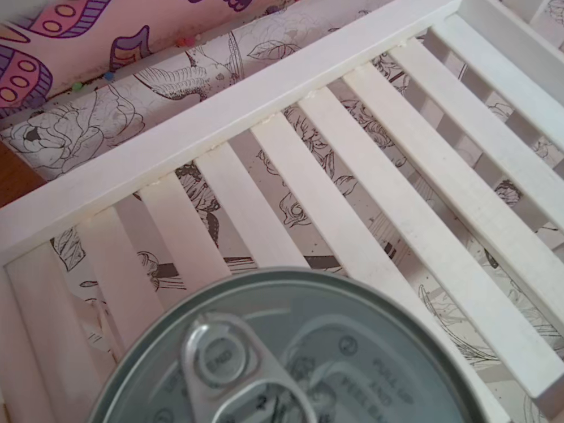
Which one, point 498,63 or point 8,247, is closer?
point 8,247

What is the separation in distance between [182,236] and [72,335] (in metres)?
0.058

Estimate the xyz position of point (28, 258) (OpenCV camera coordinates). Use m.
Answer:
(-0.112, 0.020, 0.170)

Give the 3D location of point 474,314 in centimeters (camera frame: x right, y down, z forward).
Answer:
(7.9, 4.0, 15.4)

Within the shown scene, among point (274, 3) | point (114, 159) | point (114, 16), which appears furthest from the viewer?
point (274, 3)

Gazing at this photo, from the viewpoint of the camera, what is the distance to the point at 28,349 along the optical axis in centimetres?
15.0

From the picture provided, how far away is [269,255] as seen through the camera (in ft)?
0.551

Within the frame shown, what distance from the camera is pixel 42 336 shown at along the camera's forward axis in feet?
0.509

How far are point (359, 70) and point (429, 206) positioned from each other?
0.274ft

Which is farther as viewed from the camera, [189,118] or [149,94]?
[149,94]

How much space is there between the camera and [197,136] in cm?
18.9

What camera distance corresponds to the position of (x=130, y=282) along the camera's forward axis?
0.543ft

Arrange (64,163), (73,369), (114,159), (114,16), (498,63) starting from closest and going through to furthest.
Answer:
(73,369) < (114,159) < (498,63) < (64,163) < (114,16)

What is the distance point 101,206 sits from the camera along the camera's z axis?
17.8 centimetres

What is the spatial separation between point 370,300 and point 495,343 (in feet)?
0.341

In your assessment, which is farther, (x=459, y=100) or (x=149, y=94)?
(x=149, y=94)

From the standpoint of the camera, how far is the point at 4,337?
0.478ft

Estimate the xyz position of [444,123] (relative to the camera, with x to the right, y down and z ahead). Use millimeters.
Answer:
(85, -43, 200)

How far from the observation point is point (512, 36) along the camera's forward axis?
7.90 inches

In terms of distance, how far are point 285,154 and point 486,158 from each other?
10.0 centimetres

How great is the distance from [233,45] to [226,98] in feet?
0.748

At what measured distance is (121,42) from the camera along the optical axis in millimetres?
395

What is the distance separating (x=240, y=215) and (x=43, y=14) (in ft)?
0.970
